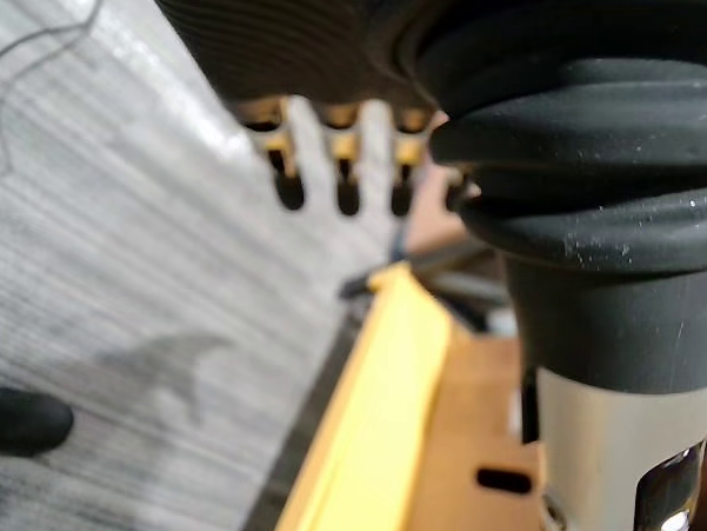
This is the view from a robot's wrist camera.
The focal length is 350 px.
Prompt: From the camera, how far is the grey carpet near [114, 294]?
Response: Around 53.8 cm.

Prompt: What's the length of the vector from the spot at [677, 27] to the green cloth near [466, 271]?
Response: This photo doesn't show any green cloth.

Prompt: How far is the spot at [532, 15] from me, looking through this camera?
Response: It's 5.0 cm away.

Prompt: Please tell me the depth of the spot at [284, 31] as seen from the camera.
Response: Looks like 7.6 cm.

